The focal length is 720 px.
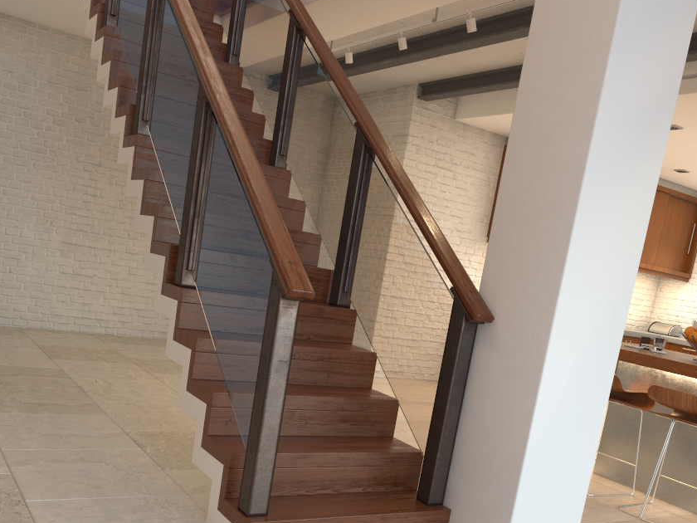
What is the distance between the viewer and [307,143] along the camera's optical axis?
456cm

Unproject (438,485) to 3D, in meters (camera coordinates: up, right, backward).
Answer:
(-0.99, 0.40, -3.13)

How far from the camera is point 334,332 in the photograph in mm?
3887

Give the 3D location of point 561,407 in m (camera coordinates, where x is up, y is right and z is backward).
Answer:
(-0.59, 0.87, -2.91)

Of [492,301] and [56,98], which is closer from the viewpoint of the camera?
[492,301]

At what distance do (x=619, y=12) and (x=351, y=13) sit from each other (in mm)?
2871

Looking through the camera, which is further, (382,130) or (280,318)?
(382,130)

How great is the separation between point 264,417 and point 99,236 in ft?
18.1

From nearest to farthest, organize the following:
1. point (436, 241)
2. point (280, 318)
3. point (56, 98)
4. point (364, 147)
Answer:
point (280, 318)
point (436, 241)
point (364, 147)
point (56, 98)

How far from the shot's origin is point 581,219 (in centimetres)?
284

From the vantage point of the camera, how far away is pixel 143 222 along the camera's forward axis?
4008 mm

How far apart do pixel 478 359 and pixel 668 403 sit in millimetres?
1590

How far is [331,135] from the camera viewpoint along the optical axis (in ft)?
14.2

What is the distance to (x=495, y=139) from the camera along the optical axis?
8.30 meters

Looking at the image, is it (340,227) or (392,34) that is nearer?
(340,227)

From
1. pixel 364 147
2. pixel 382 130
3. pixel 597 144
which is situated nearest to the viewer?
pixel 597 144

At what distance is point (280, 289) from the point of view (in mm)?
2631

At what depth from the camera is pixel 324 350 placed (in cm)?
356

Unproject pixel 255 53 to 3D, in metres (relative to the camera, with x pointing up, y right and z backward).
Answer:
(1.42, -0.65, -5.35)

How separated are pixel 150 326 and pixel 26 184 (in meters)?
1.87

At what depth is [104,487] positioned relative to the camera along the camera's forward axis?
10.2 ft

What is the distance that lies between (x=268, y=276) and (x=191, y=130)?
3.96ft

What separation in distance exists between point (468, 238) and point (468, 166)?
773 mm
